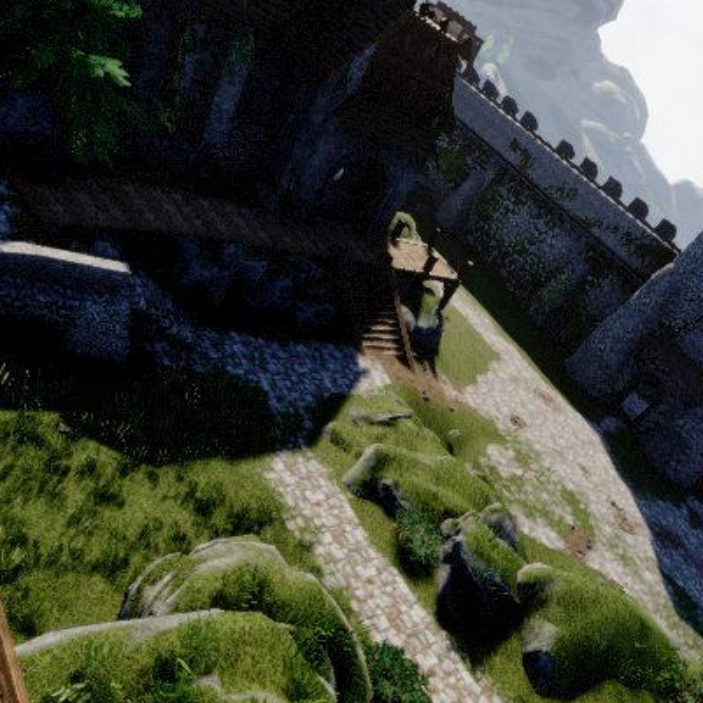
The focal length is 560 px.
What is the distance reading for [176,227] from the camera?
2081 cm

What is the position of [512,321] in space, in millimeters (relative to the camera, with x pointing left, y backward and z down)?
(-12535, -43134, -2125)

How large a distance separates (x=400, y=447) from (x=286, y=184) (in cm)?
1307

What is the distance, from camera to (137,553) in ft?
41.7

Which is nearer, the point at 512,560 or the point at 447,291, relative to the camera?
the point at 512,560

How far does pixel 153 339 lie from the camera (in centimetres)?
1844

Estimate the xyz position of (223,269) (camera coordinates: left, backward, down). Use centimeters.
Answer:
(446, -2087, -277)

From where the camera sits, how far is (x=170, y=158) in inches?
971

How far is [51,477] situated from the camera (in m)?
13.2

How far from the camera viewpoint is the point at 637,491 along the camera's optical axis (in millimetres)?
31662

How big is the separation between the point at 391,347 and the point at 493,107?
33977 millimetres

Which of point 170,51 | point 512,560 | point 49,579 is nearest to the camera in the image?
point 49,579

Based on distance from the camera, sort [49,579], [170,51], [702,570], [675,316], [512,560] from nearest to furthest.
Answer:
[49,579] → [512,560] → [170,51] → [702,570] → [675,316]

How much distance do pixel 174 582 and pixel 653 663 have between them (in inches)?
595

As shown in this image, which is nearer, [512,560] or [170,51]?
[512,560]

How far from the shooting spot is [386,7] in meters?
23.1

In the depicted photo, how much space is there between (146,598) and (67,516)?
3883 millimetres

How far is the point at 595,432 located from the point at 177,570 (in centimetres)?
3151

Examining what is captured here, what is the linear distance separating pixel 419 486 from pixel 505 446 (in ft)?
38.8

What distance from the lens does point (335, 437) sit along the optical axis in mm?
18868

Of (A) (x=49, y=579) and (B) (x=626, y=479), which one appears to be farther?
(B) (x=626, y=479)

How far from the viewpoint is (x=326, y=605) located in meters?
10.8

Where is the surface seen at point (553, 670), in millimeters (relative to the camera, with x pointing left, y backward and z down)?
(-5437, -13788, 8614)
